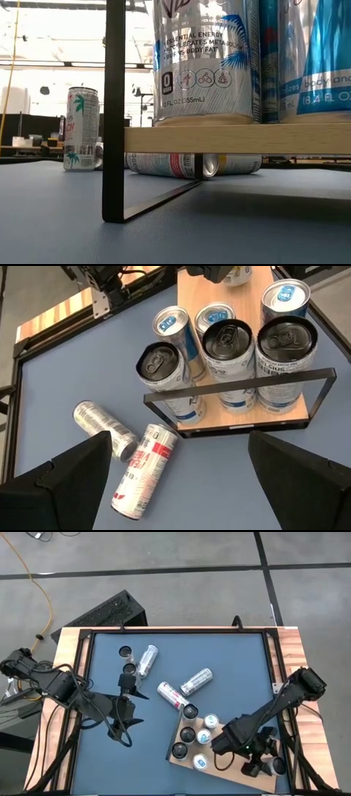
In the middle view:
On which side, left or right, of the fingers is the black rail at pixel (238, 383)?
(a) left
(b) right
(b) right
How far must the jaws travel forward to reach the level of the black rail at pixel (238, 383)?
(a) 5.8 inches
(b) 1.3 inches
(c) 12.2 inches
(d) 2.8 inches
(a) 5.8 inches
